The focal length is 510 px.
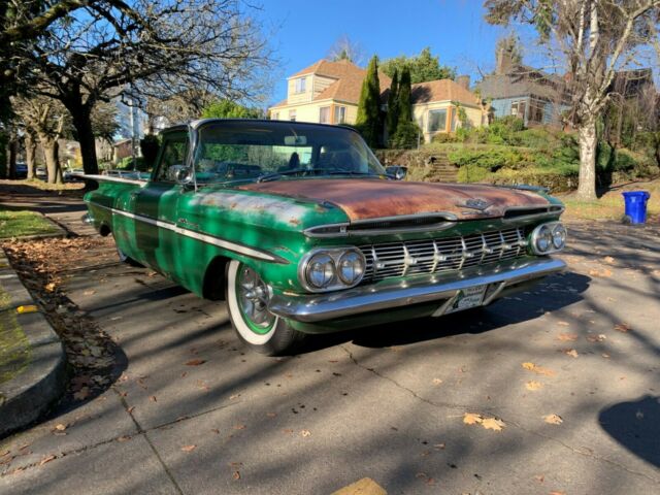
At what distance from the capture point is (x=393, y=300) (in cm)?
297

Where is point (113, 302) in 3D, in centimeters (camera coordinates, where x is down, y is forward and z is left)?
(54, 495, 210)

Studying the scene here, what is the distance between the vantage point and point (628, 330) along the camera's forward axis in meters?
4.39

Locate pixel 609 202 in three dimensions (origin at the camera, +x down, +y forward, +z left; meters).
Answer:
(-1.66, 18.84, -10.39)

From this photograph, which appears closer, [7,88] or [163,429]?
[163,429]

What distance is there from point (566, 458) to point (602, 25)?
19.8 meters

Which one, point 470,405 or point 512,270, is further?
point 512,270

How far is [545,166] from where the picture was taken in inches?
906

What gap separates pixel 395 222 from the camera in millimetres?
3043

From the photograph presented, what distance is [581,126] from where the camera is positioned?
62.6 ft

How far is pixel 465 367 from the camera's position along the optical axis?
138 inches

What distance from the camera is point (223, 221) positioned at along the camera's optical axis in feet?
11.4

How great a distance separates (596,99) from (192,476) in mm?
19411

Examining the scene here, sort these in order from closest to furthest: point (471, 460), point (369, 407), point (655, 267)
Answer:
point (471, 460) → point (369, 407) → point (655, 267)

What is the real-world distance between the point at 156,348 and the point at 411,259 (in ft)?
6.73

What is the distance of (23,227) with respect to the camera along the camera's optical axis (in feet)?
30.2

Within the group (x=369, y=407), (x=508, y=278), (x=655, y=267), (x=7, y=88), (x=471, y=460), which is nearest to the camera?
(x=471, y=460)

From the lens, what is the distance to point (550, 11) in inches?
702

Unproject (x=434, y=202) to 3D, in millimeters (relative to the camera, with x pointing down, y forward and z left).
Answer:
(-287, 3244, -669)

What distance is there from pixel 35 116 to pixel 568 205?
2831 centimetres

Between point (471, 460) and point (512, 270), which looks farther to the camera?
point (512, 270)

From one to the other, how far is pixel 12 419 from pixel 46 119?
3173cm

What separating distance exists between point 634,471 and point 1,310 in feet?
14.4
